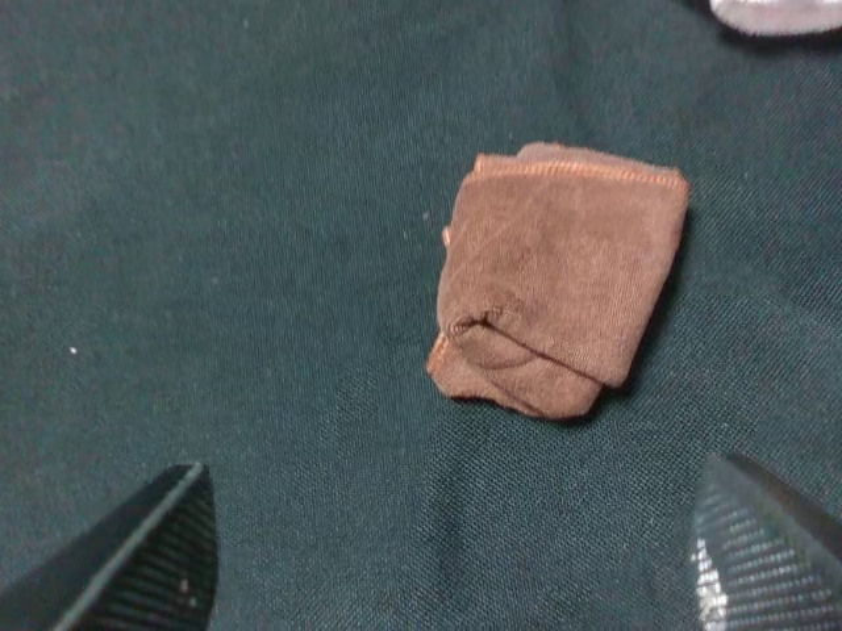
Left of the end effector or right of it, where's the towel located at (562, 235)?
right
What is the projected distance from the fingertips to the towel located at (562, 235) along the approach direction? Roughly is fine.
around 206mm
